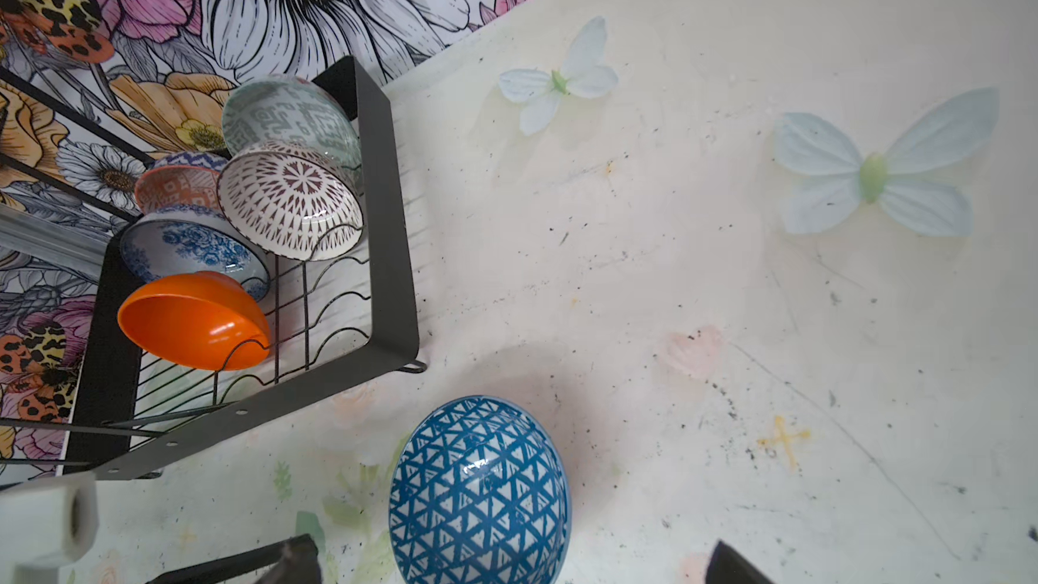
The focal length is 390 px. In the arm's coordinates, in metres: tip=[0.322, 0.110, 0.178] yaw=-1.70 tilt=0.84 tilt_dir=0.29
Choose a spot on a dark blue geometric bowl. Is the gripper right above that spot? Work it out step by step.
Dark blue geometric bowl: pixel (480, 506)
Spot straight below the gripper: (628, 502)
Error right in the image ≈ -0.098 m
Error up in the image ≈ -0.005 m
Image right, in the arm's axes = (cos(yaw), sin(yaw)) = (cos(-1.70), sin(-1.70)) = (-0.129, -0.992)
Image up, in the arm's axes = (-sin(yaw), cos(yaw)) = (0.992, -0.129)
Move = error right × image right + error up × image up = -0.098 × (-0.129, -0.992) + (-0.005) × (0.992, -0.129) = (0.008, 0.098) m
Goal = tip + move = (0.322, 0.110) + (0.008, 0.098) = (0.330, 0.208) m
Distance to move = √(0.008² + 0.098²) = 0.098 m
Lined up (within 0.02 m)? 0.098 ≥ 0.02, so no
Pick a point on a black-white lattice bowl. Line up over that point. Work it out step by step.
Black-white lattice bowl: pixel (288, 200)
Spot straight below the gripper: (628, 502)
Error right in the image ≈ -0.296 m
Error up in the image ≈ 0.249 m
Image right, in the arm's axes = (cos(yaw), sin(yaw)) = (cos(-1.70), sin(-1.70)) = (-0.129, -0.992)
Image up, in the arm's axes = (-sin(yaw), cos(yaw)) = (0.992, -0.129)
Move = error right × image right + error up × image up = -0.296 × (-0.129, -0.992) + 0.249 × (0.992, -0.129) = (0.285, 0.262) m
Goal = tip + move = (0.322, 0.110) + (0.285, 0.262) = (0.607, 0.372) m
Distance to move = √(0.285² + 0.262²) = 0.387 m
Lined up before the move (within 0.02 m)? 0.387 ≥ 0.02, so no
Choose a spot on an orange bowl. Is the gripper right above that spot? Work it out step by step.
Orange bowl: pixel (190, 317)
Spot straight below the gripper: (628, 502)
Error right in the image ≈ -0.375 m
Error up in the image ≈ 0.141 m
Image right, in the arm's axes = (cos(yaw), sin(yaw)) = (cos(-1.70), sin(-1.70)) = (-0.129, -0.992)
Image up, in the arm's axes = (-sin(yaw), cos(yaw)) = (0.992, -0.129)
Move = error right × image right + error up × image up = -0.375 × (-0.129, -0.992) + 0.141 × (0.992, -0.129) = (0.188, 0.354) m
Goal = tip + move = (0.322, 0.110) + (0.188, 0.354) = (0.510, 0.464) m
Distance to move = √(0.188² + 0.354²) = 0.401 m
Lined up (within 0.02 m)? 0.401 ≥ 0.02, so no
